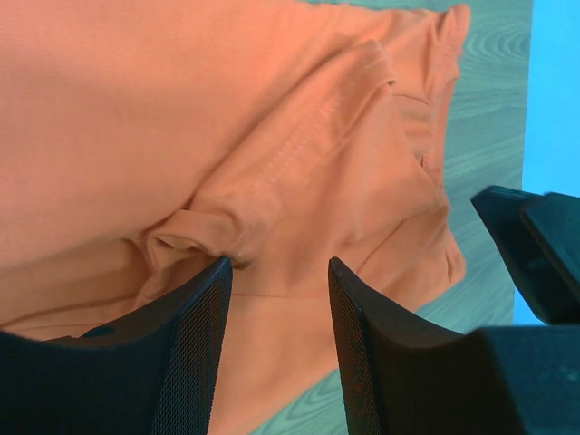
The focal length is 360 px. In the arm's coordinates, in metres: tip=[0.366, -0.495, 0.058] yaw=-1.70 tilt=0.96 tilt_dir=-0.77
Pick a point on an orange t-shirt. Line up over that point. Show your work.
Orange t-shirt: at (179, 133)
Going straight down, the gripper lands at: (256, 259)
Offset right in the image ≈ -0.029 m
Offset up in the image ≈ 0.055 m
Image right, in the arm's axes = (cos(yaw), sin(yaw)) = (cos(-1.70), sin(-1.70)) = (-0.129, -0.992)
Image up, in the arm's axes = (-sin(yaw), cos(yaw)) = (0.992, -0.129)
Move = offset right · image right + offset up · image up = -0.029 · (-0.129, -0.992) + 0.055 · (0.992, -0.129) = (0.058, 0.022) m
Target = tip + move = (0.366, -0.495) + (0.058, 0.022) = (0.424, -0.473) m
Length of the move = √(0.058² + 0.022²) = 0.062 m
Lined up before the move (within 0.02 m)? 0.062 ≥ 0.02, so no
